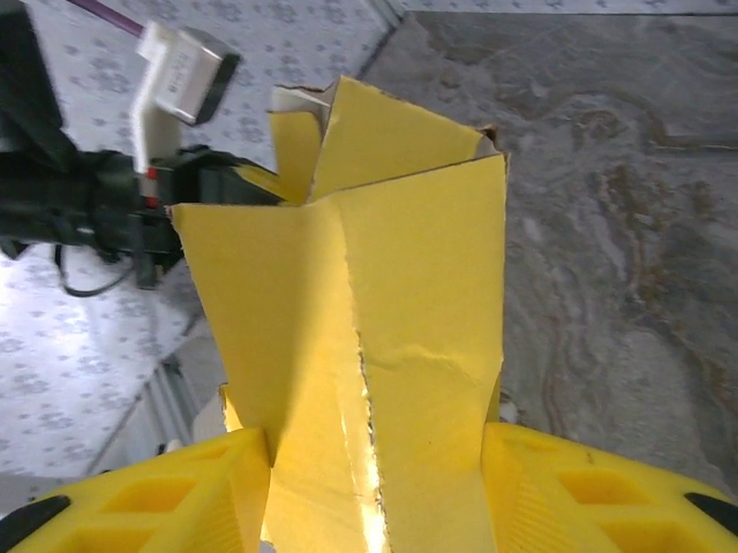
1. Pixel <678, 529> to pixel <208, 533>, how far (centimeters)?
6.3 centimeters
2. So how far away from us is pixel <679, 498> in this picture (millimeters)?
61 millimeters
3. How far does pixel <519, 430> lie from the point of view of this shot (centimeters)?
8.6 centimeters
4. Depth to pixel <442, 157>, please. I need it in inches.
3.2 inches
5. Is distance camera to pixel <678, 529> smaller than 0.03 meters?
No
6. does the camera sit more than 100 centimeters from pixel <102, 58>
No
